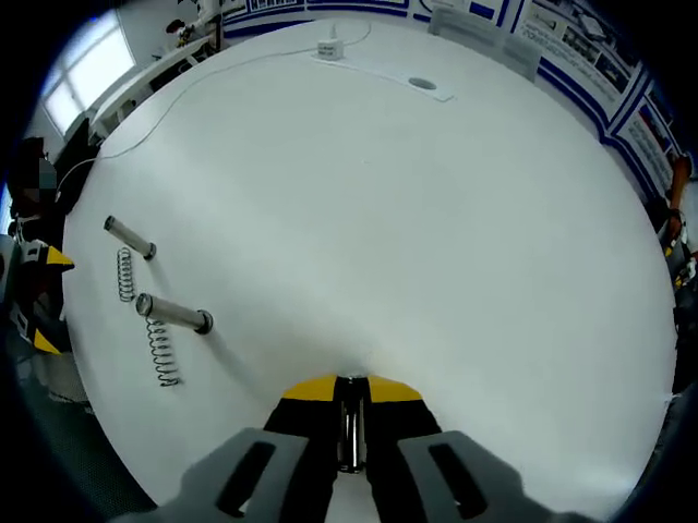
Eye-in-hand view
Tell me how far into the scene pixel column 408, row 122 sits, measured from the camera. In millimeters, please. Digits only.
201
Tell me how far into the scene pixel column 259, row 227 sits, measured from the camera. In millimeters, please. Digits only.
155
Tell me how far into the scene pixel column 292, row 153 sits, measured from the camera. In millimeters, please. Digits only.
180
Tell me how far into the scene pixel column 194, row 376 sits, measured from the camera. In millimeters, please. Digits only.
117
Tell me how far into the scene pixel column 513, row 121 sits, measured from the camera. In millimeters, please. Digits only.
231
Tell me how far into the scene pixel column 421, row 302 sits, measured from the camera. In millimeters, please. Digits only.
139
